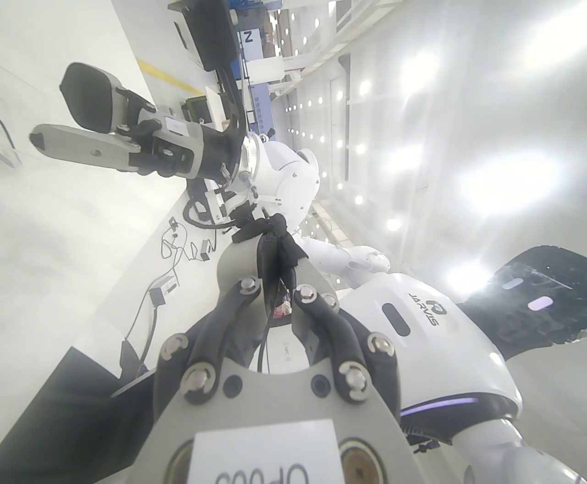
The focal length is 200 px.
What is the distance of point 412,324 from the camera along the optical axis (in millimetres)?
373

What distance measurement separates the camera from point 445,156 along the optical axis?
363.8 cm

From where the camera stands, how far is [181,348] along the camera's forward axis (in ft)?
0.24

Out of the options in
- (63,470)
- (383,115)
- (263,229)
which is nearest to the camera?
(263,229)

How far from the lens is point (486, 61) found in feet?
9.39

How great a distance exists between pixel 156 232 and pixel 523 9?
4.82 m

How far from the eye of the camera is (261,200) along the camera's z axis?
0.27 m

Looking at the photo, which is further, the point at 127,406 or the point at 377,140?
the point at 377,140

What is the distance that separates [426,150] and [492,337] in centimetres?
459.5

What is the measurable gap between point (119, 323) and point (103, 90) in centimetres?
132.8

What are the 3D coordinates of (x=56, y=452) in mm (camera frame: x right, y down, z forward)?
(-485, 456, 439)

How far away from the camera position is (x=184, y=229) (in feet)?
6.91

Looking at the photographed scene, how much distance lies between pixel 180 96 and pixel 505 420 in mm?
3927

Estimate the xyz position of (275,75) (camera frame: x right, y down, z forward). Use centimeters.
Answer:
(-19.4, -456.0, 565.2)

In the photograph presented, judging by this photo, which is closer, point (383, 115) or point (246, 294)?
point (246, 294)

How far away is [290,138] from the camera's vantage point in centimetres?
669.4

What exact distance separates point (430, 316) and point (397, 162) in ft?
16.54

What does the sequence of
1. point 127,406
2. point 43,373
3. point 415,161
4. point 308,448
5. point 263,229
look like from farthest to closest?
point 415,161 → point 127,406 → point 43,373 → point 263,229 → point 308,448

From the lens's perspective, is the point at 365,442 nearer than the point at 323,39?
Yes

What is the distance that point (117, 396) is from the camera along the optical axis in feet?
1.88

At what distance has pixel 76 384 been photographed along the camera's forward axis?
51.3cm

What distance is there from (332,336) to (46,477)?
755 millimetres

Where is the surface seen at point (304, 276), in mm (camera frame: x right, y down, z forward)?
(11, 18, 103)
